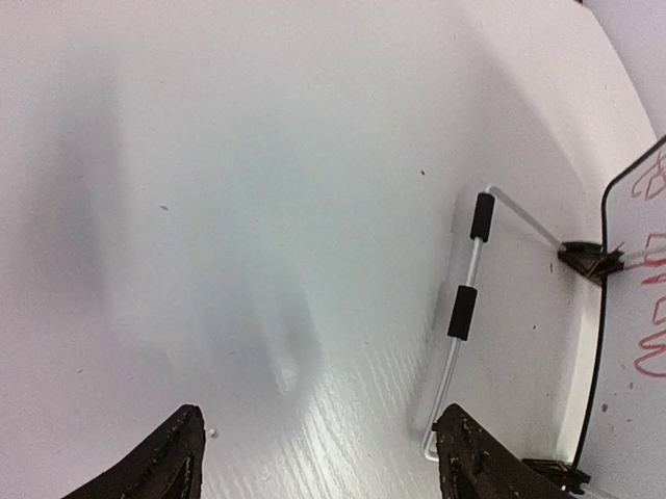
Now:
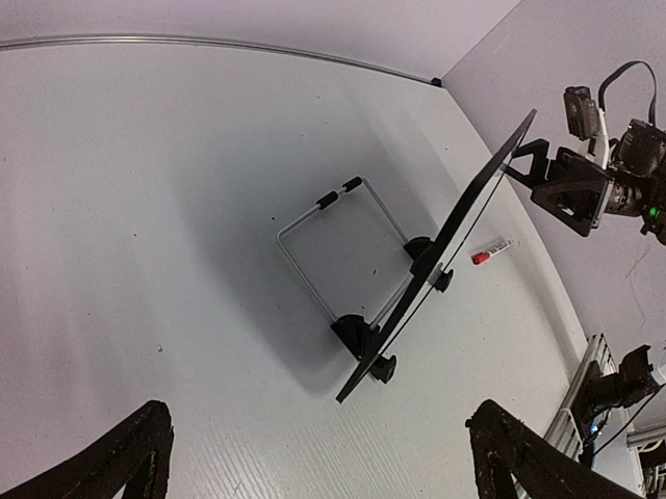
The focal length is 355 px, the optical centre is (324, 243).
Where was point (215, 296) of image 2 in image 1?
[313, 326]
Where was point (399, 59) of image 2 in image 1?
out of view
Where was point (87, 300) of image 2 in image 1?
[66, 344]
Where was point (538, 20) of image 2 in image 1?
out of view
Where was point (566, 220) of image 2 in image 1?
moved
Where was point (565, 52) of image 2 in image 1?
out of view
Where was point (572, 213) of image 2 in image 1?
moved
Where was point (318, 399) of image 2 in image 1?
hidden
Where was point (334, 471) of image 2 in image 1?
out of view
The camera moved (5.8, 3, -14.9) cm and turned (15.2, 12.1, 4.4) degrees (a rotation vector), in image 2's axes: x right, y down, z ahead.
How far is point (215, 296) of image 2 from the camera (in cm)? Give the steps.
In image 1: (313, 326)
Lens distortion: small
With the camera's turn undone = (313, 326) rotated by (-15.2, -12.1, -4.4) degrees = (242, 443)
Shift in y = 443 - 296 = 147 px
Pixels from centre = 443 - 243 = 200 px
Depth = (focal length * move down - pixels from centre * move ahead) / shift = (355 * 3 - 200 * (-14.9)) / 147 = (1065 - (-2980)) / 147 = 4045 / 147 = 27.5 cm
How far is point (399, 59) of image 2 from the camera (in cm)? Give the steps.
In image 1: out of view, so can't triangulate
Depth ~ 69.7 cm
